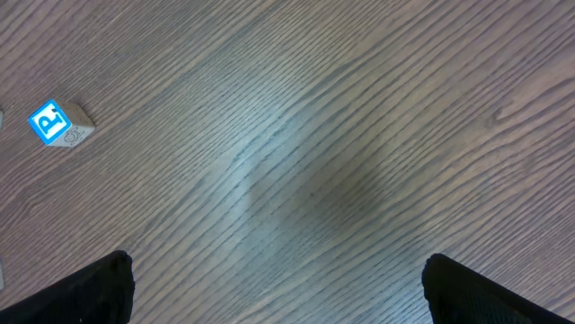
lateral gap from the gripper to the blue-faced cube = left 0.194 m
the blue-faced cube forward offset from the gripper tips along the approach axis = 0.167 m
